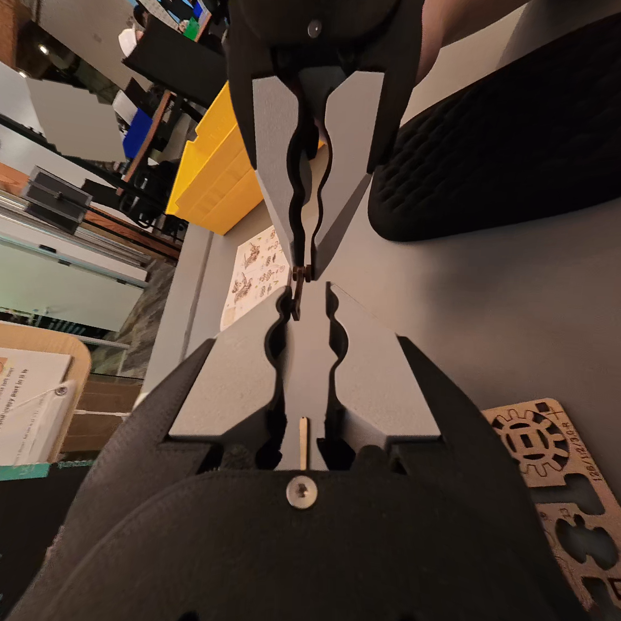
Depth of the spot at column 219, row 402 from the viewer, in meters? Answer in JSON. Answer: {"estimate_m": 0.072}
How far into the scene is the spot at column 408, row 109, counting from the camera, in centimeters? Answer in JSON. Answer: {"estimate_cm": 27.5}
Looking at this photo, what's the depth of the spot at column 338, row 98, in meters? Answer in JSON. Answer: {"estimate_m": 0.123}
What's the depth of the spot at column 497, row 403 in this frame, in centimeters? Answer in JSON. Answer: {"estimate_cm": 14.7}
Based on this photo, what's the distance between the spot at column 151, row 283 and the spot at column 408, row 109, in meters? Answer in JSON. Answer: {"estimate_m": 4.249}
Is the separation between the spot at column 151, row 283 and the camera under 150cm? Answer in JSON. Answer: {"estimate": false}
